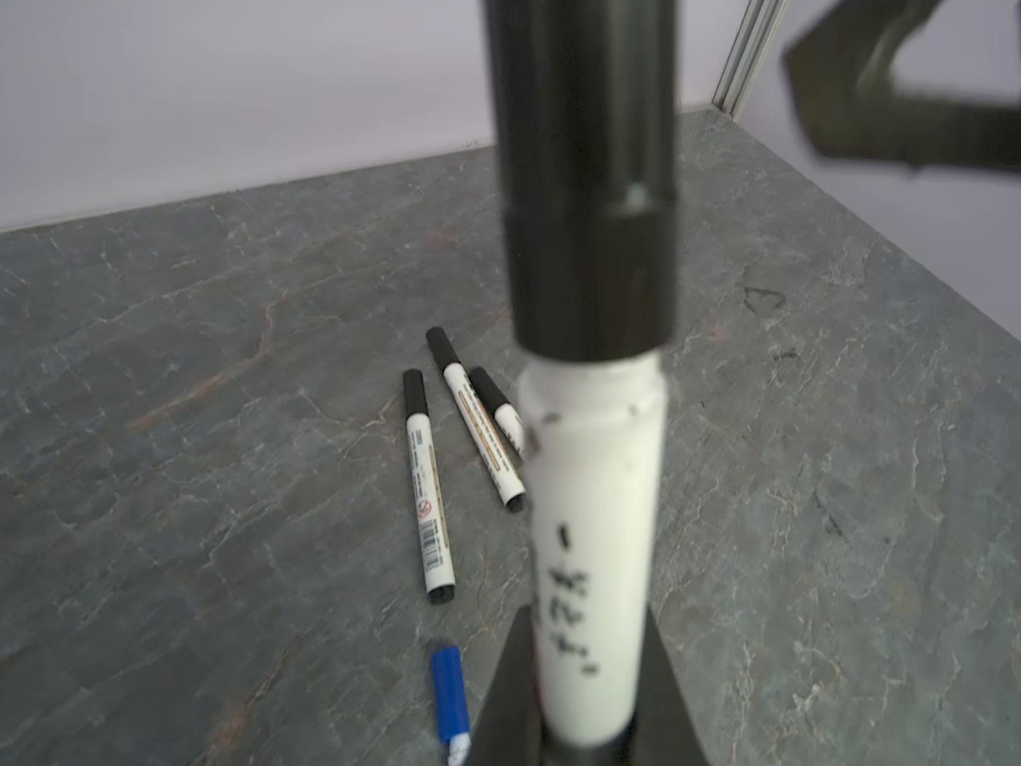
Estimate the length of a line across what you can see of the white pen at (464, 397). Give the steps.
Real size ≈ 13.5 cm
Edge pixels: (430, 329), (520, 509)
Size in pixels = √((520 − 430)² + (509 − 329)²) = 201 px
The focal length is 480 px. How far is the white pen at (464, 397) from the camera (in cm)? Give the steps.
Depth = focal length × real size ÷ size in pixels = 480 × 13.5 ÷ 201 = 32.2 cm
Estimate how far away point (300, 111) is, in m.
0.42
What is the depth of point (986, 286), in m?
0.52
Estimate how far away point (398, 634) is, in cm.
24.0
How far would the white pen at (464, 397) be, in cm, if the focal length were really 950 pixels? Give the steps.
Depth = focal length × real size ÷ size in pixels = 950 × 13.5 ÷ 201 = 63.8 cm
